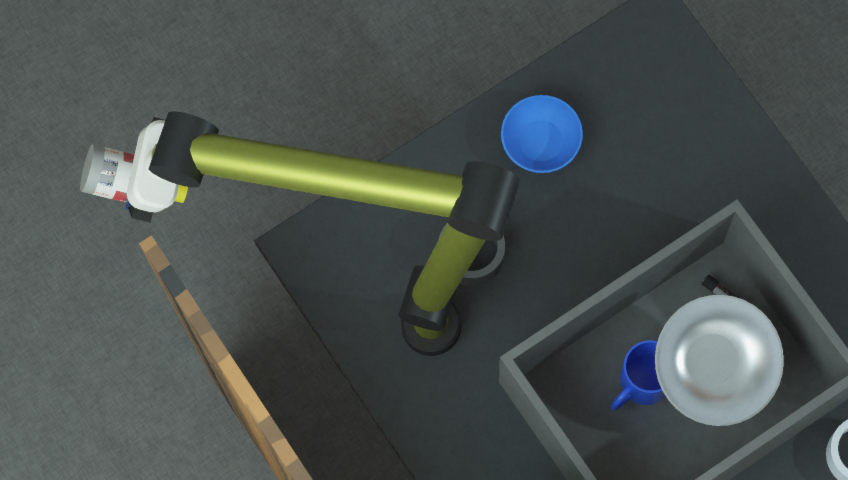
As for the mug at (639,377) and the point at (386,203), the farther away is the mug at (639,377).
The straight-line distance between the point at (691,452) and the bowl at (541,134) is 0.5 meters.
Comparing the point at (715,472) and the point at (498,28), the smaller distance from the camera belongs to the point at (715,472).
The estimated depth of the bowl at (541,134) from the camera is 3.5 meters.
The distance from the point at (715,472) to the point at (763,281) is 0.3 meters.
Of the point at (763,281) and the point at (238,153), the more remote from the camera is the point at (763,281).
The point at (691,452) lies at roughly 3.4 meters from the camera.
